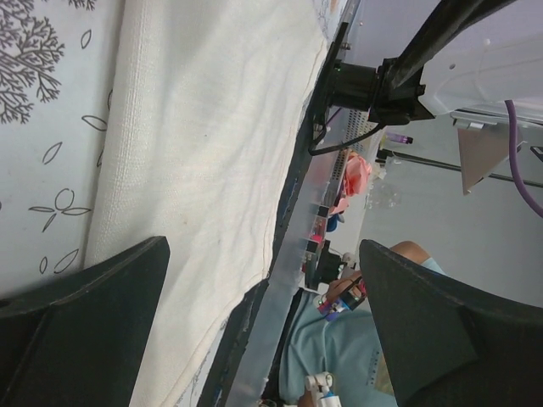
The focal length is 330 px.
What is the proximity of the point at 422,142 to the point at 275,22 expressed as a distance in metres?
3.145

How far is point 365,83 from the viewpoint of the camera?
0.458m

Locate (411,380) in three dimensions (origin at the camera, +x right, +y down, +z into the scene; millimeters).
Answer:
(43, 51, 97)

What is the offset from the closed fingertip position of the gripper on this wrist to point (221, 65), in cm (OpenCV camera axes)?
(-1.9, -8.6, 1.1)

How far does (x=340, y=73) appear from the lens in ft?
1.530

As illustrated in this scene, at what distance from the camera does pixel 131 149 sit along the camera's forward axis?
11.8 centimetres

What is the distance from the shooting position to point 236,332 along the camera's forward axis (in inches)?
13.79

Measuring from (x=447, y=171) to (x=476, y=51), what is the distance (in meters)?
2.842

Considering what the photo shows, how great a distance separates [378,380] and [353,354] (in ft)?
0.319

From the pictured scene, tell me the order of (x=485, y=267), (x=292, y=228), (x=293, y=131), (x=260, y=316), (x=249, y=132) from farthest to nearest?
(x=485, y=267)
(x=292, y=228)
(x=260, y=316)
(x=293, y=131)
(x=249, y=132)

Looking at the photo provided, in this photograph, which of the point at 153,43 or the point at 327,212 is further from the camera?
the point at 327,212

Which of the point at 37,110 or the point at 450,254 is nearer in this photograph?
the point at 37,110

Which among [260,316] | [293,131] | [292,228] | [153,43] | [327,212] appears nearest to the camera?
[153,43]

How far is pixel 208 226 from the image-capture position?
0.630ft

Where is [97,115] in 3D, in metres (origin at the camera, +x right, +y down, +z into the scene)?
(-0.052, -0.028, 0.102)

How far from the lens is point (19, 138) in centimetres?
8.1

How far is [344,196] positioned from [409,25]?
58.2 centimetres

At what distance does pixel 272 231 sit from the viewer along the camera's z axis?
341 millimetres

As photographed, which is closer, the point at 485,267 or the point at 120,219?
the point at 120,219

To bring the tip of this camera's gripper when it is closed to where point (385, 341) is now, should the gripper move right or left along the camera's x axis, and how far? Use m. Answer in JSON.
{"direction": "right", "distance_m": 0.044}

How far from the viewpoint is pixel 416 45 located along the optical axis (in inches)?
3.58

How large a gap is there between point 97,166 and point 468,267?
3027 millimetres

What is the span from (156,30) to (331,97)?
402 mm

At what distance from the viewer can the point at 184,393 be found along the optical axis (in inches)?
9.40

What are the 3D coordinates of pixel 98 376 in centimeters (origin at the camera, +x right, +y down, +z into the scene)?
(-4.6, 4.7, 9.1)

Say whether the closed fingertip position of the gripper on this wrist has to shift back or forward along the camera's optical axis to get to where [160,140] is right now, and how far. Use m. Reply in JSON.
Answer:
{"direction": "back", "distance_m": 0.019}

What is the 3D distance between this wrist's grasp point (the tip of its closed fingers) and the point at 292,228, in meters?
0.388
